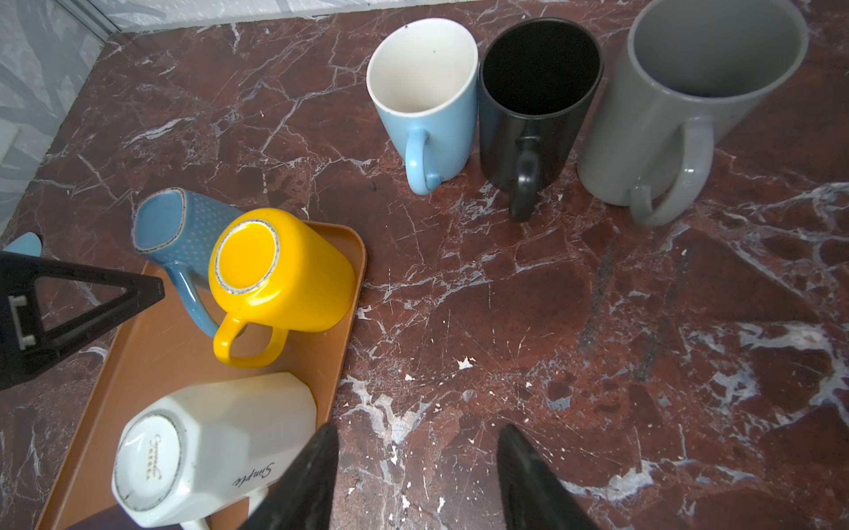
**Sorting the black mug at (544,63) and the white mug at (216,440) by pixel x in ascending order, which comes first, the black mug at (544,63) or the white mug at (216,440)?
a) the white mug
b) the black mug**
a

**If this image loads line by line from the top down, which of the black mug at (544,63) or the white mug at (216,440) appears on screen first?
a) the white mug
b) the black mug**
b

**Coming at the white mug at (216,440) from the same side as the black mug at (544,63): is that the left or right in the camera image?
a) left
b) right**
b

